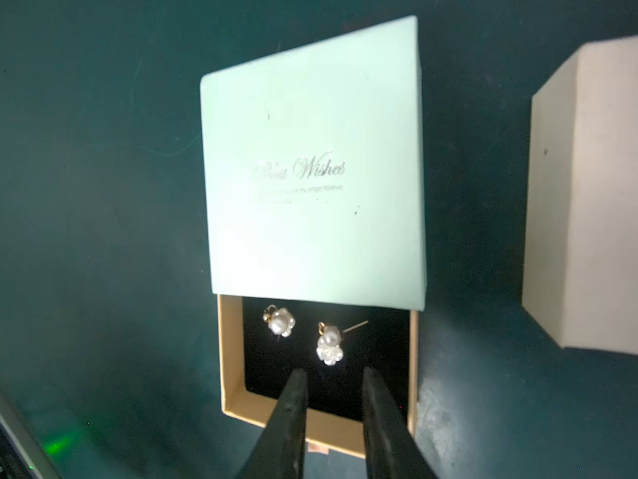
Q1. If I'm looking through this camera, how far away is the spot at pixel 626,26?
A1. roughly 0.097 m

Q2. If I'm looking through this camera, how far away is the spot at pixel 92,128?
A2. roughly 0.208 m

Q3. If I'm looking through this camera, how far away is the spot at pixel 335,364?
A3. roughly 0.125 m

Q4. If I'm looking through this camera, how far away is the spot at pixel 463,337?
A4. roughly 0.123 m

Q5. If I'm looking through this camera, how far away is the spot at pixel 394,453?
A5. roughly 0.068 m

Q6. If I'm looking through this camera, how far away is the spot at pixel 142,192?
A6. roughly 0.192 m

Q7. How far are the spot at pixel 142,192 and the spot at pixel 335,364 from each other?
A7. roughly 0.172 m

